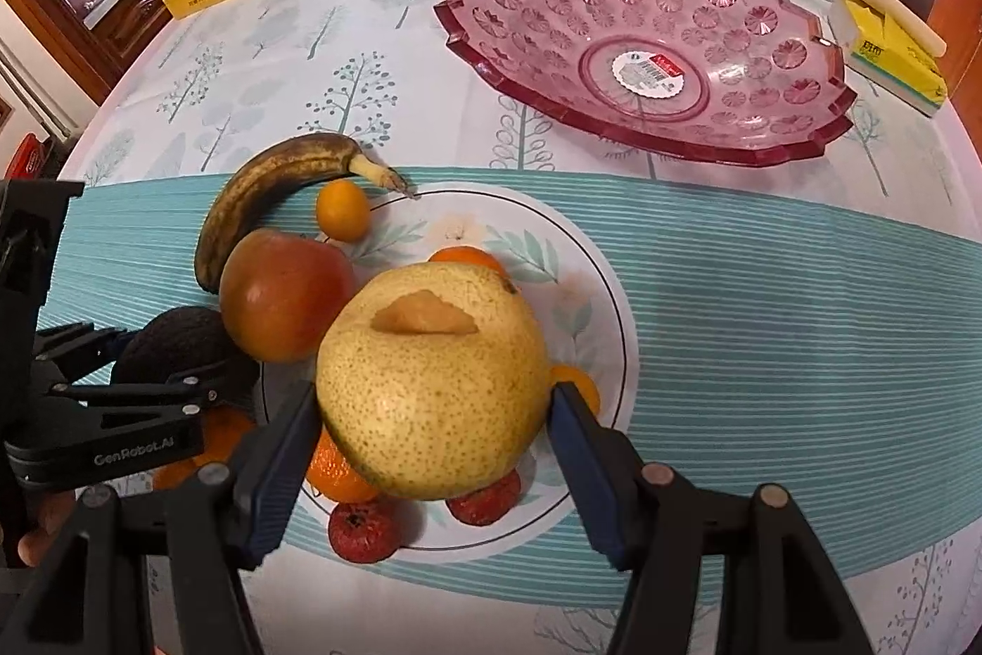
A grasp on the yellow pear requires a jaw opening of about 5.9 cm.
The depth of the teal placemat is 16.6 cm.
